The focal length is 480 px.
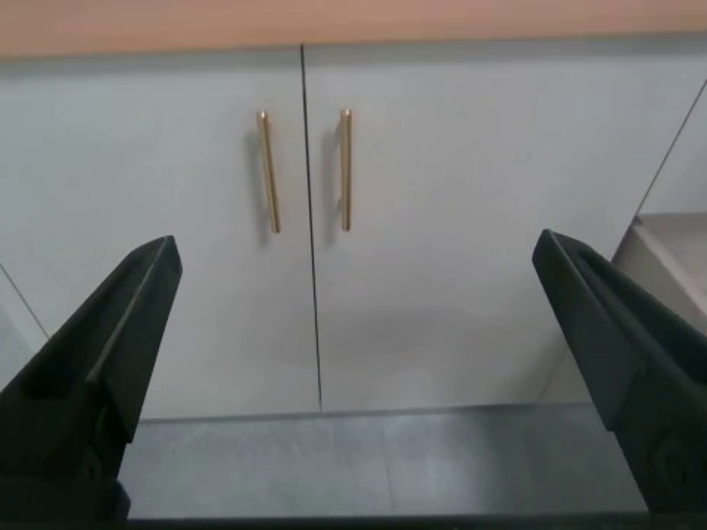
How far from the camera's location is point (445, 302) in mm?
691

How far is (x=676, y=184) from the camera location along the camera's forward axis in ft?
1.912

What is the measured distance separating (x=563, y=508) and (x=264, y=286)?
68.3 centimetres

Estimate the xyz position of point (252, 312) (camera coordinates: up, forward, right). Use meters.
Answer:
(-0.067, 0.663, -0.143)

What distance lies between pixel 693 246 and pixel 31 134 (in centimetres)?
83.1

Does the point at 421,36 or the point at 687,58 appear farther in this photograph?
the point at 687,58

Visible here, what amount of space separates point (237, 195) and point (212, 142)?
0.069 m

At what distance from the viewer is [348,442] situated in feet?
3.047

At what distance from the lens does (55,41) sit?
0.381 meters

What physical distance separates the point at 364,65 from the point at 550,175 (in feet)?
0.833

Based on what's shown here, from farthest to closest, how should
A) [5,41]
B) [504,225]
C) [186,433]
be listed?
[186,433] > [504,225] > [5,41]

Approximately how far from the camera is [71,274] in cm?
57.4

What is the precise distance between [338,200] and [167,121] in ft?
0.647

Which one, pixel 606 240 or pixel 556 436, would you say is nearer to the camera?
pixel 606 240

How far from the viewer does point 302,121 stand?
46.5cm

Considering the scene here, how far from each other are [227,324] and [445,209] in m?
0.340

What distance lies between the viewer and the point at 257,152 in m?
0.484

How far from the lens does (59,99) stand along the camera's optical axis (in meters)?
0.419

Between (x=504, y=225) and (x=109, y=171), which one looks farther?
(x=504, y=225)

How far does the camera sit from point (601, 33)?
0.426m

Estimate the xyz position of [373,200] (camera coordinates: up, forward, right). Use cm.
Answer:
(7.3, 54.8, 2.0)

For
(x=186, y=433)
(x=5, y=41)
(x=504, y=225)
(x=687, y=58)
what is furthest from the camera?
(x=186, y=433)

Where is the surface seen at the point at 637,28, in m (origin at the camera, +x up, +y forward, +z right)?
(0.204, 0.428, 0.243)
